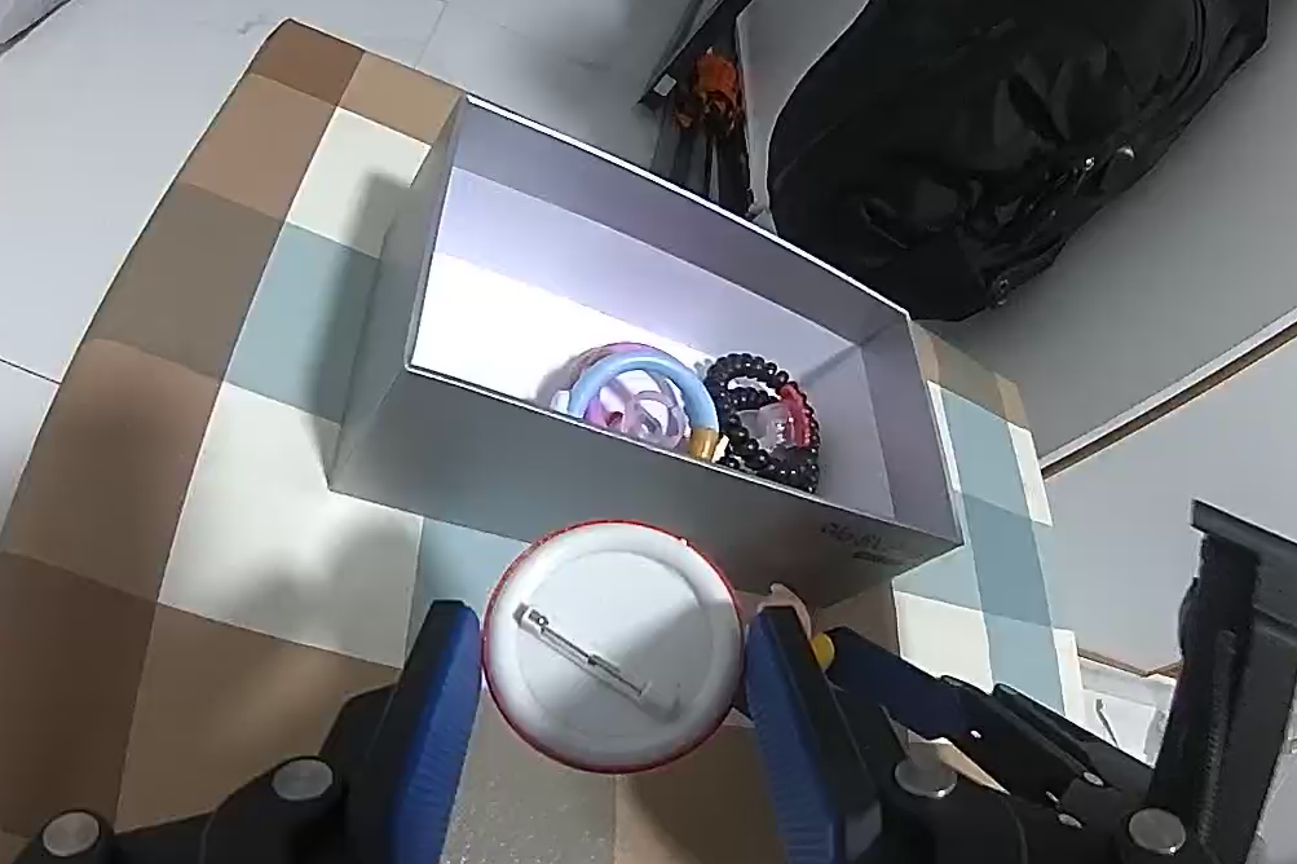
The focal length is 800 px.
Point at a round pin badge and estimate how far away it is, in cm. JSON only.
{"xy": [613, 629], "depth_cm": 12.4}
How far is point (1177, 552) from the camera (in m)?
0.662
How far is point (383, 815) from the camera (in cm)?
7.4
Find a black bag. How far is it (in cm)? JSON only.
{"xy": [987, 104], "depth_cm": 46.7}
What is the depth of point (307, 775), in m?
0.077
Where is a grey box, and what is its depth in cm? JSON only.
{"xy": [528, 250], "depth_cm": 25.7}
